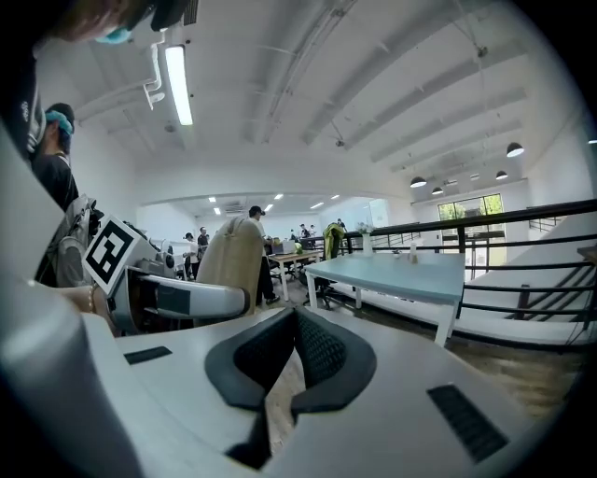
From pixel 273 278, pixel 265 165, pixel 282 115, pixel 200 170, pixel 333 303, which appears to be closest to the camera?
pixel 333 303

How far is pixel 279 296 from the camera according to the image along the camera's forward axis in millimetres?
2403

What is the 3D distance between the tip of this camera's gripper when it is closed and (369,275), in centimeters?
85.6

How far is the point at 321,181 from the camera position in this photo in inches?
144.43

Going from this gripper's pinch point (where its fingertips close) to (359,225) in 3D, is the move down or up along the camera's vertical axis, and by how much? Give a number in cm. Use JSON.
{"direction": "up", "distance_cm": 16.6}

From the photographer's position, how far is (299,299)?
2211mm

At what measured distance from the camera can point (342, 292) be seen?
6.692ft

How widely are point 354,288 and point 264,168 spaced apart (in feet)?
9.98

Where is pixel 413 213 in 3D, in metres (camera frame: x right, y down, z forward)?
(5.502, -1.109, 5.523)

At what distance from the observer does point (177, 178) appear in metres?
2.20

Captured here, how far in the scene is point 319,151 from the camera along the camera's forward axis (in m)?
3.74

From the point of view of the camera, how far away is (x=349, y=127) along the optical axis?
3.06 m

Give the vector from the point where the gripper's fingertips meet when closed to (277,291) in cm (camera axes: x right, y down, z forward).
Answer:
(-38.5, 103.5, 256.3)

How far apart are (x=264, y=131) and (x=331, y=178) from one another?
219.6 centimetres

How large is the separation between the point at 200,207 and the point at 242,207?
76.84 inches

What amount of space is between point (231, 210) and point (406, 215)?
776.3 cm

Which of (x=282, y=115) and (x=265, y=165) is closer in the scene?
(x=282, y=115)

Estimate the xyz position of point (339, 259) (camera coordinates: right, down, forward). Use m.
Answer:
(0.453, 0.243, 1.487)

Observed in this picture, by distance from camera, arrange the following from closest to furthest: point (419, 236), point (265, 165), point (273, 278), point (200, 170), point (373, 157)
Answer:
point (200, 170), point (265, 165), point (273, 278), point (373, 157), point (419, 236)

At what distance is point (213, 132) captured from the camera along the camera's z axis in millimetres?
2274

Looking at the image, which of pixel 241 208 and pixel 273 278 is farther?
pixel 241 208

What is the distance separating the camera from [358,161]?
4.41 m

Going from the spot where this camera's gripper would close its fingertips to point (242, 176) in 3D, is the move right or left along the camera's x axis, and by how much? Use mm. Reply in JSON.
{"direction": "left", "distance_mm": 1158}

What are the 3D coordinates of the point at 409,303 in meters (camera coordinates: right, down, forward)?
(1.354, 0.808, 1.336)

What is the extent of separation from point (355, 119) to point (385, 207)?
3566 mm

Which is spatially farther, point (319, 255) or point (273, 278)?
point (273, 278)

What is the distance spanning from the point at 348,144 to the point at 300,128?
1.75 meters
